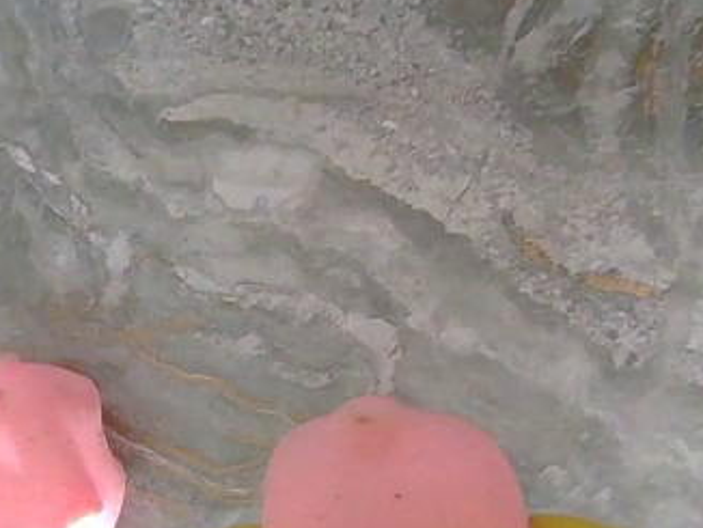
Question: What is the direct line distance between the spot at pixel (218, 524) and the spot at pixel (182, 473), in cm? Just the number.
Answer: 1.4

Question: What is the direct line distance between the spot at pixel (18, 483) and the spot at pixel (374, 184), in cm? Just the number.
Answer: 9.5

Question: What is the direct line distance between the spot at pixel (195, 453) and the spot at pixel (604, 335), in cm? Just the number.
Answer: 9.5

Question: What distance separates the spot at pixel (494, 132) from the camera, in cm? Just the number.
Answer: 18.8

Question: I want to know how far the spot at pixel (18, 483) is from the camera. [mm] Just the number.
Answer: 169

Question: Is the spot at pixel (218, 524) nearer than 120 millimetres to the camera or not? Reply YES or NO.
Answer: NO

